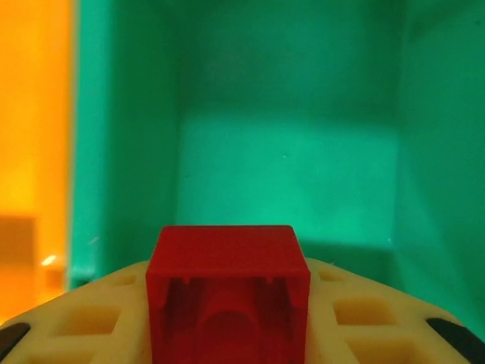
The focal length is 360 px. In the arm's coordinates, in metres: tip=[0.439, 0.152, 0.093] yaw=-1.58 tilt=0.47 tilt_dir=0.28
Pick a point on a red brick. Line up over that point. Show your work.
Red brick: pixel (226, 294)
Where the gripper would land: (226, 278)
Offset right in the image ≈ 0.003 m
Offset up in the image ≈ 0.005 m (measured in the arm's xy plane; from this camera angle, the point appears below the landing spot)
Image right, in the arm's axes = (cos(yaw), sin(yaw)) = (cos(-1.58), sin(-1.58)) = (-0.009, -1.000)
Image up, in the arm's axes = (-sin(yaw), cos(yaw)) = (1.000, -0.009)
Move = offset right × image right + offset up × image up = 0.003 × (-0.009, -1.000) + 0.005 × (1.000, -0.009) = (0.005, -0.003) m
Target = tip + move = (0.439, 0.152) + (0.005, -0.003) = (0.444, 0.149) m
Distance to move = √(0.005² + (-0.003)²) = 0.006 m
Already lined up (within 0.02 m)? 0.006 < 0.02, so yes
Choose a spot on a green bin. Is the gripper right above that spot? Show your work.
Green bin: pixel (293, 104)
Where the gripper would land: (226, 278)
Offset right in the image ≈ 0.022 m
Offset up in the image ≈ 0.052 m
Image right, in the arm's axes = (cos(yaw), sin(yaw)) = (cos(-1.58), sin(-1.58)) = (-0.009, -1.000)
Image up, in the arm's axes = (-sin(yaw), cos(yaw)) = (1.000, -0.009)
Move = offset right × image right + offset up × image up = 0.022 × (-0.009, -1.000) + 0.052 × (1.000, -0.009) = (0.052, -0.022) m
Target = tip + move = (0.439, 0.152) + (0.052, -0.022) = (0.491, 0.130) m
Distance to move = √(0.052² + (-0.022)²) = 0.056 m
Lined up (within 0.02 m)? 0.056 ≥ 0.02, so no
